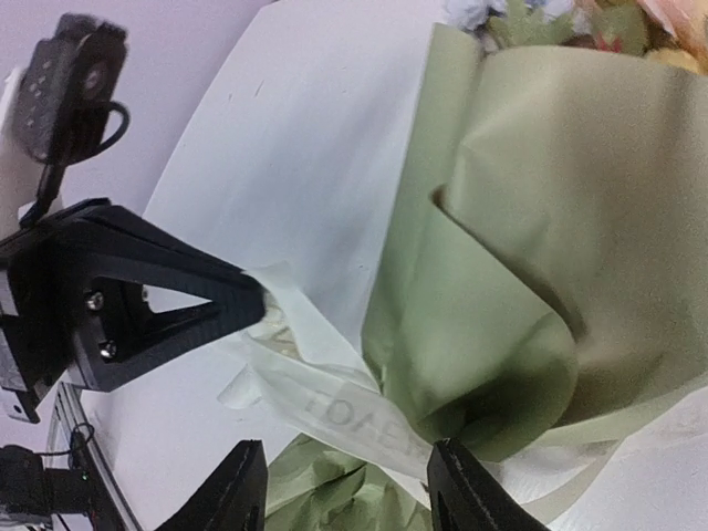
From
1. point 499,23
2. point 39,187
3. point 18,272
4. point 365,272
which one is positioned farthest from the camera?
point 365,272

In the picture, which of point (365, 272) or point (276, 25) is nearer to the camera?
point (365, 272)

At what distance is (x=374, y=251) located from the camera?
9.83 inches

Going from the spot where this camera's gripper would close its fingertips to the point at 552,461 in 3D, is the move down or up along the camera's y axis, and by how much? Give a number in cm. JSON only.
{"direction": "down", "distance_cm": 4.5}

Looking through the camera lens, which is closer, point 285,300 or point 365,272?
point 285,300

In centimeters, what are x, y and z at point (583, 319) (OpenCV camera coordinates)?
(8.0, 1.8, 11.1)

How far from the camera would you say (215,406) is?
0.294 metres

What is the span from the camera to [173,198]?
454 mm

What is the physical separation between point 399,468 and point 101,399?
489 mm

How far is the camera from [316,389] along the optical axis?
13.0 centimetres

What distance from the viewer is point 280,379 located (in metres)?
0.135

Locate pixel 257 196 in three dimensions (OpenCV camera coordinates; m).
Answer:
(-0.082, -0.065, 0.344)

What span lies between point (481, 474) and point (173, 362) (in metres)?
0.346

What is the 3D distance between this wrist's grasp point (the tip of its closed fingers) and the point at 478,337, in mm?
58

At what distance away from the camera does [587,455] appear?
0.142 meters

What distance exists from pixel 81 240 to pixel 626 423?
0.208m

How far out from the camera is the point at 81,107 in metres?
0.106

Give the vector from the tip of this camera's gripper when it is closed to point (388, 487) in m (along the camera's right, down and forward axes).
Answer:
(0.019, 0.058, 0.072)

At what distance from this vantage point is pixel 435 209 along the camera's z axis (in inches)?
4.83

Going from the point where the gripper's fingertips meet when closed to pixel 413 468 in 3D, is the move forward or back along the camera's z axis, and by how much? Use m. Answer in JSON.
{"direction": "forward", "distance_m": 0.030}

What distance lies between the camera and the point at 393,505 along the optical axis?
0.531 feet

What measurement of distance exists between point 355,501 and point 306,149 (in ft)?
0.895

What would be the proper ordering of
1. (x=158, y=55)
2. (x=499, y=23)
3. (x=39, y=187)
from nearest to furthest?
(x=39, y=187) < (x=499, y=23) < (x=158, y=55)

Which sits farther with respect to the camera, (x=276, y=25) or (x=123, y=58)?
(x=276, y=25)

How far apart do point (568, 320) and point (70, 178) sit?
0.562 meters

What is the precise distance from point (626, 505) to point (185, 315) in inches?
8.65

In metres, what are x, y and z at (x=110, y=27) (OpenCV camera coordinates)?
(-0.084, -0.086, 0.100)
